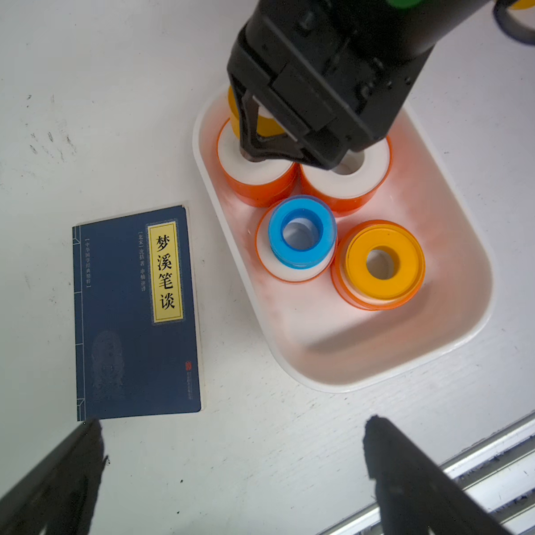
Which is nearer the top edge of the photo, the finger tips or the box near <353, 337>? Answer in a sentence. The box near <353, 337> is nearer the top of the photo than the finger tips.
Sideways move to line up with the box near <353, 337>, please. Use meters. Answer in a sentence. To line the gripper up with the box near <353, 337>, it needs to move 0.098 meters right.
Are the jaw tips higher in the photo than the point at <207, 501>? Yes.
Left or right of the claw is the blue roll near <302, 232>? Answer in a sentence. Relative to the end effector, the blue roll near <302, 232> falls on the right.
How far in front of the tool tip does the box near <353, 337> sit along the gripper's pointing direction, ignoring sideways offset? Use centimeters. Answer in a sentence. Counting only the direction the gripper points, the box near <353, 337> is ahead of the jaw tips by 14.7 centimeters.
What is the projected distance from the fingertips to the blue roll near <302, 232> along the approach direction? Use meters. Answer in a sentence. Moving straight along its axis, the tool tip reaches the level of the blue roll near <302, 232> after 0.178 meters.
